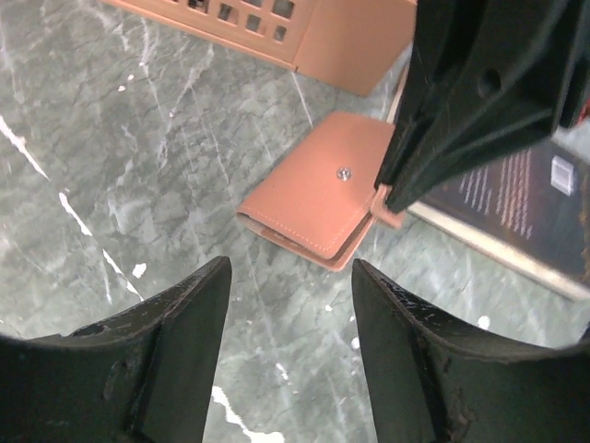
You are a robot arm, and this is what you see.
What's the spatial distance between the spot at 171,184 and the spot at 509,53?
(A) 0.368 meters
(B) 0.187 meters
(B)
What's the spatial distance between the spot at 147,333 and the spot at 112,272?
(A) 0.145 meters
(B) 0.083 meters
(A)
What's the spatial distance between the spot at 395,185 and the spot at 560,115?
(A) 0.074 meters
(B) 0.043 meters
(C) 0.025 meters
(A)
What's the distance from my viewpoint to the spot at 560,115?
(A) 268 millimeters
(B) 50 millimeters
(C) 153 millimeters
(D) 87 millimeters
(C)
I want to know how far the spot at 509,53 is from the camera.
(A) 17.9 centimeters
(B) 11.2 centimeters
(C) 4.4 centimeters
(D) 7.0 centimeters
(B)
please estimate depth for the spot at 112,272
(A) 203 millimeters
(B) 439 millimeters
(A)
